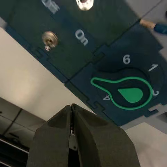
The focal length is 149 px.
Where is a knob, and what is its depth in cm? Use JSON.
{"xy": [125, 92], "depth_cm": 15.5}
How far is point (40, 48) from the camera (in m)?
0.175
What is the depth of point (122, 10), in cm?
13.6
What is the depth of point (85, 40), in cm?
15.8
